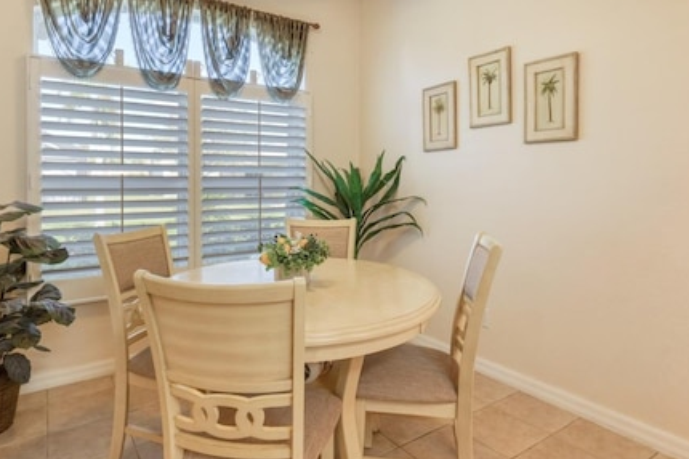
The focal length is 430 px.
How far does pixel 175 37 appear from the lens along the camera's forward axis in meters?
2.60

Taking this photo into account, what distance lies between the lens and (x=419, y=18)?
3.02 metres

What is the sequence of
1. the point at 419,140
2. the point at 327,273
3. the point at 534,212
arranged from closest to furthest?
the point at 327,273
the point at 534,212
the point at 419,140

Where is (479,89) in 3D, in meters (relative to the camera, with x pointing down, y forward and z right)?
(-0.90, 2.64, 0.85)

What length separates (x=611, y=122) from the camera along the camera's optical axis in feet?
6.90

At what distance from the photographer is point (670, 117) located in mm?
1906

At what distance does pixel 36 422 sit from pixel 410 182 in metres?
2.63

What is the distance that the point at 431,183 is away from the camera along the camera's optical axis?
3.04 metres

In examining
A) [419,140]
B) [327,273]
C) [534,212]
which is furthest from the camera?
[419,140]

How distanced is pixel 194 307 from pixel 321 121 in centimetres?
265

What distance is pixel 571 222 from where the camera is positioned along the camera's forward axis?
2309mm

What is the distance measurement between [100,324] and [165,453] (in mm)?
1774

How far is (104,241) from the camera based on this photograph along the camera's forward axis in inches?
68.1

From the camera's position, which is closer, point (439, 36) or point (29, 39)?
point (29, 39)

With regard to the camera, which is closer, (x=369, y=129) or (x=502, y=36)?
(x=502, y=36)

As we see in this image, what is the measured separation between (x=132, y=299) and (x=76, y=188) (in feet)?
3.15

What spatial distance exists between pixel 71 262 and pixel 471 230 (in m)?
2.45

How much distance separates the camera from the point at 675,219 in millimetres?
1942

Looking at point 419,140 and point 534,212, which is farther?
point 419,140

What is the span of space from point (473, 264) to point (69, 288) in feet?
7.28

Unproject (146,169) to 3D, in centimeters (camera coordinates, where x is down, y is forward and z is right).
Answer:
(-39, 261, -125)

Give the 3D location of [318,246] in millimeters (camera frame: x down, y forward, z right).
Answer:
(58, 1702, -108)

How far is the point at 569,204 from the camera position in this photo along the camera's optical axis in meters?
2.30
